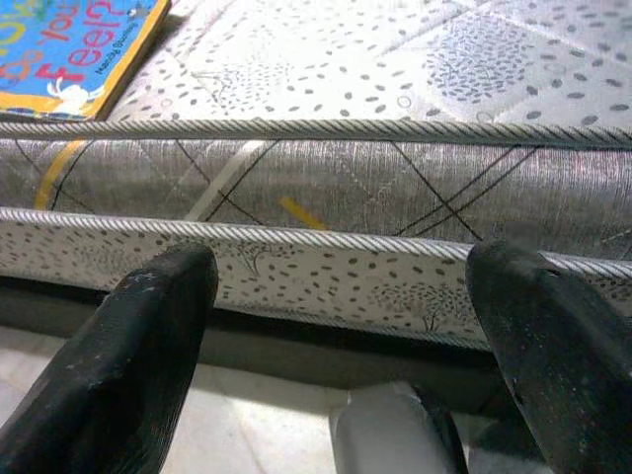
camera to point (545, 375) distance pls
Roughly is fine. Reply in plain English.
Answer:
Point (545, 375) sits about 3 inches away.
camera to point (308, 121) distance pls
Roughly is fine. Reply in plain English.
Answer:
Point (308, 121) sits about 9 inches away.
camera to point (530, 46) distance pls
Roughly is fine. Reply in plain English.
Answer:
Point (530, 46) sits about 9 inches away.
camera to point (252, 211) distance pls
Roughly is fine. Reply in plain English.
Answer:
Point (252, 211) sits about 10 inches away.
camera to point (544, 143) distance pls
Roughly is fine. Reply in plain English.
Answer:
Point (544, 143) sits about 8 inches away.
